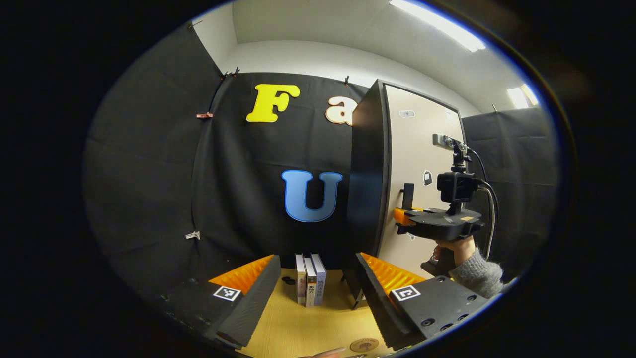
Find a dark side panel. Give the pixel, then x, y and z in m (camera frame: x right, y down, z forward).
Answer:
[368, 174], at (0.166, -0.025, 0.494)

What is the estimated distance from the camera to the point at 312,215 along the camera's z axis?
0.814 meters

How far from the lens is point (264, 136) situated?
779 mm

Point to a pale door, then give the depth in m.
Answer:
(422, 159), 0.384 m

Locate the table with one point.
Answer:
(298, 328)

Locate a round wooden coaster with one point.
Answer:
[364,344]

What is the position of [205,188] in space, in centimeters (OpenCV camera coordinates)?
(-59.3, 4.3, 70.0)

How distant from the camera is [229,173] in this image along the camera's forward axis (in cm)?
73.0

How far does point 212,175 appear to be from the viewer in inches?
28.10

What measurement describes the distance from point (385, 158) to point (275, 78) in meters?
0.935

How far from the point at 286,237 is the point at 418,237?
64.0 centimetres

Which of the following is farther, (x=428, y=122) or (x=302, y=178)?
(x=302, y=178)

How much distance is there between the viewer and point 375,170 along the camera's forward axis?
17.03 inches

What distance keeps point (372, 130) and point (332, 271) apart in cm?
85.8

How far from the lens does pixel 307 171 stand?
2.690 feet

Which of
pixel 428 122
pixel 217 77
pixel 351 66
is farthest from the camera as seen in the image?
pixel 351 66

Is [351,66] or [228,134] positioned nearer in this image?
[228,134]

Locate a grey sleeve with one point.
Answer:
[477,273]

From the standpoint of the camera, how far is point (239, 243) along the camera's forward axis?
2.490 feet

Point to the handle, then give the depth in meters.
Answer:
[408, 195], 0.355 meters

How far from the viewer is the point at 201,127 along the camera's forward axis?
0.666 m

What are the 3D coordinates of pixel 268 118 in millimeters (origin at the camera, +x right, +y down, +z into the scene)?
(-266, -392, 781)

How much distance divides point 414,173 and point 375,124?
0.205 meters
